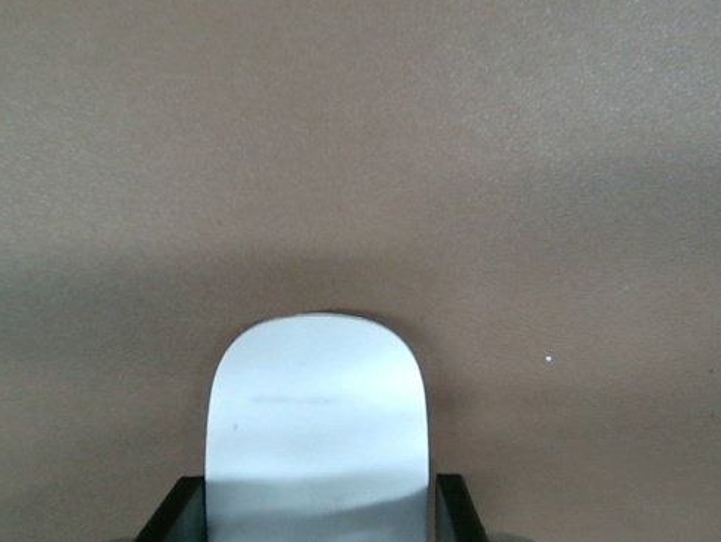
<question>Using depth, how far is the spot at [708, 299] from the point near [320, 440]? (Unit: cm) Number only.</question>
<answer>11.2</answer>
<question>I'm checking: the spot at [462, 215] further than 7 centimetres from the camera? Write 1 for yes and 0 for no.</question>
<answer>1</answer>
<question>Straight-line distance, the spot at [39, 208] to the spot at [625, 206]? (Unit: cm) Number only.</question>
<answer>15.7</answer>
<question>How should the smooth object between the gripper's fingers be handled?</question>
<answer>It should be held gently but securely by its sides, as its smooth surface may be slippery.</answer>
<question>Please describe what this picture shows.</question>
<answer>The picture shows a smooth white object with a rounded end between two dark gripper fingers, against a plain brown surface.</answer>
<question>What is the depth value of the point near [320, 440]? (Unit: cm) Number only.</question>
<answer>14.6</answer>
